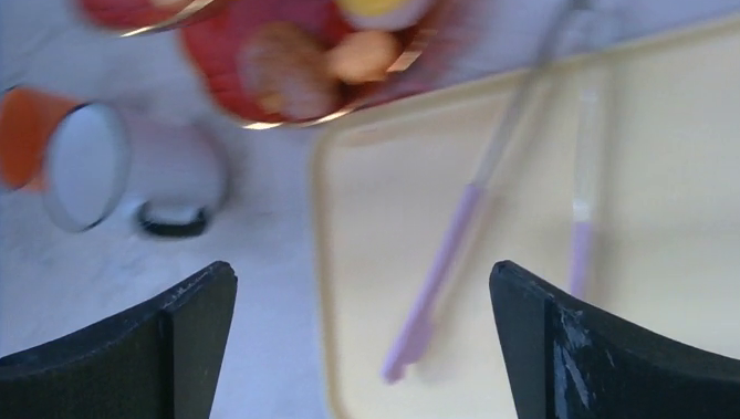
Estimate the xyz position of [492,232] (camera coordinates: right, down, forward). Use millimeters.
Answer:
(72, 14, 283)

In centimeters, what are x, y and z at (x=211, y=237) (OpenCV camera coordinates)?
(-13.0, 2.3, 39.3)

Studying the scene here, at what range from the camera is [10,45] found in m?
0.561

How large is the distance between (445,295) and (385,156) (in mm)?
98

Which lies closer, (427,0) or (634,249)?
(634,249)

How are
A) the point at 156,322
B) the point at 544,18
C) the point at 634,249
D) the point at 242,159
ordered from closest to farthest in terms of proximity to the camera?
1. the point at 156,322
2. the point at 634,249
3. the point at 544,18
4. the point at 242,159

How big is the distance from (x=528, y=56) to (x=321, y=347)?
0.753 ft

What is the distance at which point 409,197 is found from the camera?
12.19 inches

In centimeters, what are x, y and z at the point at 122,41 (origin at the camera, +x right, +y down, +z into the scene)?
(-23.9, -16.2, 46.3)

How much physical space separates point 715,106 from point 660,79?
0.029 meters

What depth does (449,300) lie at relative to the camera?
0.961 feet

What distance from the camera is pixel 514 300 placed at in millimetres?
125

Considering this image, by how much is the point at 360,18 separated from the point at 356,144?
8.0 cm

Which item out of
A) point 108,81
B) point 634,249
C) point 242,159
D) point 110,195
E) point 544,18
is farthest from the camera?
point 108,81

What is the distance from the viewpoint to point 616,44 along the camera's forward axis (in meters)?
0.260

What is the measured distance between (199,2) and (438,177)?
163 millimetres

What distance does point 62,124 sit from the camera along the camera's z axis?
339 mm

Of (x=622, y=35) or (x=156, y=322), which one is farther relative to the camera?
(x=622, y=35)

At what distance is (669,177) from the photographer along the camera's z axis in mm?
243

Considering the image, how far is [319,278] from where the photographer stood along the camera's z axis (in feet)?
1.110

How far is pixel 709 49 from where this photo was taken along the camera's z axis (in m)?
0.239

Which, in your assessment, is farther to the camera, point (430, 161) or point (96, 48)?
point (96, 48)

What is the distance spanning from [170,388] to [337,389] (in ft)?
0.812
